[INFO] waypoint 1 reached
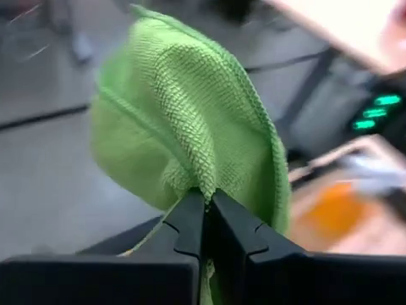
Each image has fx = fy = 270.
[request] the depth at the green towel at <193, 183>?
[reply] Relative to the camera, the green towel at <193, 183> sits at a depth of 0.109 m.
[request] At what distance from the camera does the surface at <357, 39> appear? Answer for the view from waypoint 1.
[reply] The camera sees the surface at <357, 39> at a depth of 1.347 m.
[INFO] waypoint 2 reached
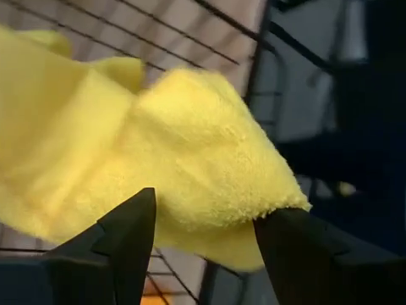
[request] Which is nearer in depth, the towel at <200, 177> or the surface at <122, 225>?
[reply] Depth-wise, of the towel at <200, 177> and the surface at <122, 225>, the nearer is the surface at <122, 225>.
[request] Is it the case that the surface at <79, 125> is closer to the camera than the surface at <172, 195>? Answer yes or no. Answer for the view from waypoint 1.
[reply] no
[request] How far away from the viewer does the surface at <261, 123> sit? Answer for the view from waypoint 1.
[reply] Seen from the camera, the surface at <261, 123> lies at a depth of 0.122 m.
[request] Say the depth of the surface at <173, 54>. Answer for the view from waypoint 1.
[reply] The z-distance from the camera to the surface at <173, 54> is 0.109 m.
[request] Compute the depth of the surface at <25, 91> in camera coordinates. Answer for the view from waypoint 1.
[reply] From the look of it, the surface at <25, 91> is 1.847 m from the camera.
